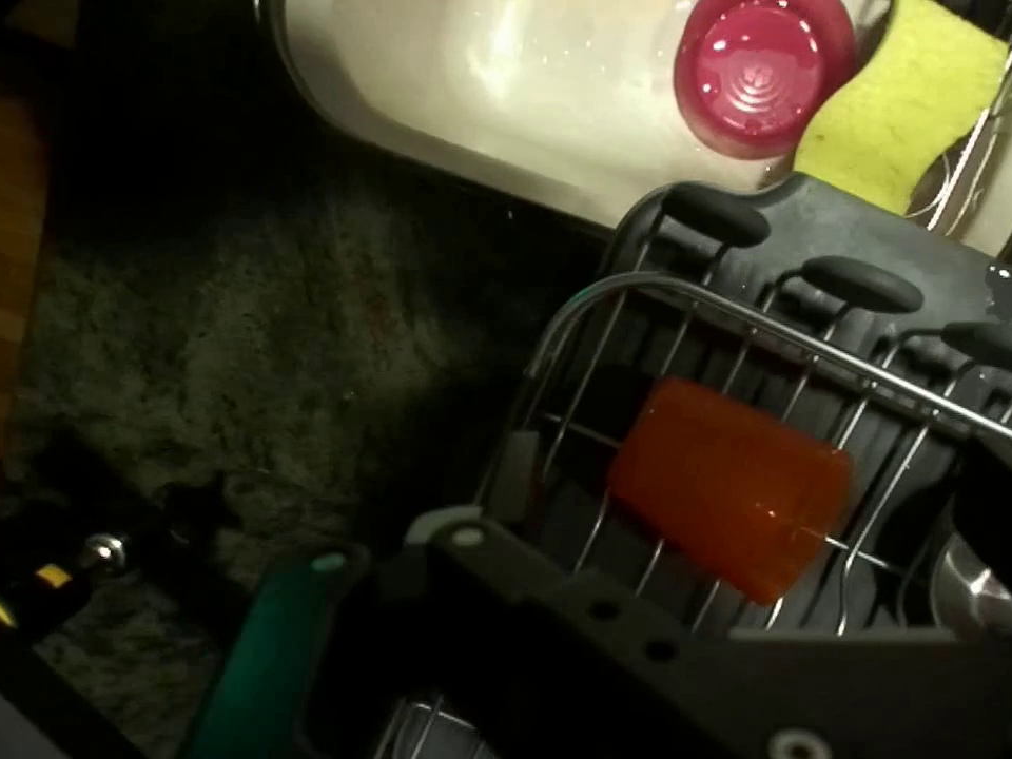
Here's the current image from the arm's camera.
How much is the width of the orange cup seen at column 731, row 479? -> Probably around 89 millimetres.
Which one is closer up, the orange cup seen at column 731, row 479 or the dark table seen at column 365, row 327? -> It looks like the orange cup is nearer.
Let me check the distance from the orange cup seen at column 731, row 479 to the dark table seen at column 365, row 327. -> It's about 223 millimetres.
